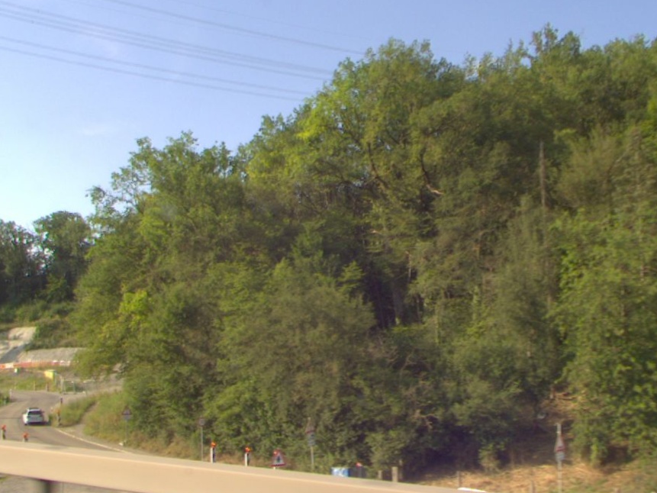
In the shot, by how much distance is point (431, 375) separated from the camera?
148 ft

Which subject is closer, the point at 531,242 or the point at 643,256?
the point at 643,256

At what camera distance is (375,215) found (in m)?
59.6

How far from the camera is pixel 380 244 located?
62662 mm

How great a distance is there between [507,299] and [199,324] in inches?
840

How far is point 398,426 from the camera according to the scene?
37335 mm

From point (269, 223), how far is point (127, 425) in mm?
18646

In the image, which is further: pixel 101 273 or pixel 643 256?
pixel 101 273

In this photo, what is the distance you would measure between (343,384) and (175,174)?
79.8 ft

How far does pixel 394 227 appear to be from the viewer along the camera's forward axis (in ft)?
193

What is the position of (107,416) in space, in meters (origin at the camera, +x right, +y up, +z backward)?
(-18.68, -13.71, -62.16)

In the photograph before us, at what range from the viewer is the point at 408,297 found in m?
57.4

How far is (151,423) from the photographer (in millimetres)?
53897

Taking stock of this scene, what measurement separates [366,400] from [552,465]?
973 cm

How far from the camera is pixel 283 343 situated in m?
37.7

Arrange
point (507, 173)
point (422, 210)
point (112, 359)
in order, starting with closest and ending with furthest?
point (507, 173), point (422, 210), point (112, 359)

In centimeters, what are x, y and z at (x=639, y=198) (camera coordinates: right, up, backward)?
(1553, 231, -3787)

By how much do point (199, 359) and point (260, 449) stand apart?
793cm

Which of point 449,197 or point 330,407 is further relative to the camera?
point 449,197

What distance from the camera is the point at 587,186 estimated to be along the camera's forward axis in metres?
42.7

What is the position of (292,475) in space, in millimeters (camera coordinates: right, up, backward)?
(-2027, -12244, -40798)

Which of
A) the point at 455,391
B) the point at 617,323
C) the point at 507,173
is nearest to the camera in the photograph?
the point at 617,323

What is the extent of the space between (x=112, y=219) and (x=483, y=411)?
4378 cm
